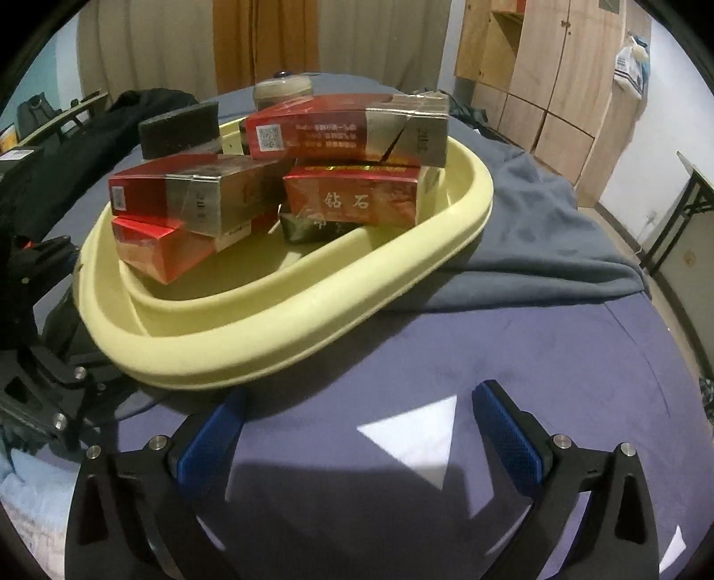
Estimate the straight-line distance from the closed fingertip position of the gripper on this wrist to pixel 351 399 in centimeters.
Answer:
3.3

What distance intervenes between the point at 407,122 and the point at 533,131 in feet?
5.891

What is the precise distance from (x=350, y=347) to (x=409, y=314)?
3.1cm

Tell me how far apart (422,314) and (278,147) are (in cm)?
10.1

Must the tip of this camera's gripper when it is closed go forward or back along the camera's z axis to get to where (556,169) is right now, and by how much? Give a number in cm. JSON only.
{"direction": "forward", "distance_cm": 104.3}

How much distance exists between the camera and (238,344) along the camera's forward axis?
0.067 meters

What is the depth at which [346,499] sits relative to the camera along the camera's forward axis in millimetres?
73

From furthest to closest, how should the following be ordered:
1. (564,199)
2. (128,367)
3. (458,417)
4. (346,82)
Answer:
(346,82), (564,199), (458,417), (128,367)

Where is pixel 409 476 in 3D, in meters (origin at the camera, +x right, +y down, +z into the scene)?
(0.019, 0.060, 0.078)

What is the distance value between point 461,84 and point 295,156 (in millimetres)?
2217

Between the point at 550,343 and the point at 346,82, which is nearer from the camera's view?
the point at 550,343

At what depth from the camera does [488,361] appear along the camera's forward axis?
0.338ft

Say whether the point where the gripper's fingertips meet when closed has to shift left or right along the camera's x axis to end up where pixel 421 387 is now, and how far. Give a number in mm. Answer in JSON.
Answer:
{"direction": "right", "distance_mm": 25}

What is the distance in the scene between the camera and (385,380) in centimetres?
10.1

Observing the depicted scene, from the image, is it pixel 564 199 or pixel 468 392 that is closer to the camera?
pixel 468 392

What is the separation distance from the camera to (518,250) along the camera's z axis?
5.21 inches

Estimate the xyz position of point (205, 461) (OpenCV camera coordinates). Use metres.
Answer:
(-0.045, 0.049, 0.064)

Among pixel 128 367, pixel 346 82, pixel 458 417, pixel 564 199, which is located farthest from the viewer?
pixel 346 82

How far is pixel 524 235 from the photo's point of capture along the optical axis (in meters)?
0.142

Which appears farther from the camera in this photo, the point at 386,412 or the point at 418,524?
the point at 386,412

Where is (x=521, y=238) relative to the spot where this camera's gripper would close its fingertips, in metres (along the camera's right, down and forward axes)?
(0.100, -0.073, 0.012)

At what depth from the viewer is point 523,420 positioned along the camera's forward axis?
6.8 centimetres

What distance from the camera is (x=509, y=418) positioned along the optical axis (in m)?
0.071

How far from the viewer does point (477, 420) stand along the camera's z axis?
88 mm

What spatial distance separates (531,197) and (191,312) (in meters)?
0.220

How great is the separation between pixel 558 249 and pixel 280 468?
0.187 meters

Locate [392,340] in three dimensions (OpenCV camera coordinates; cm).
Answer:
(1.6, 1.7, 11.2)
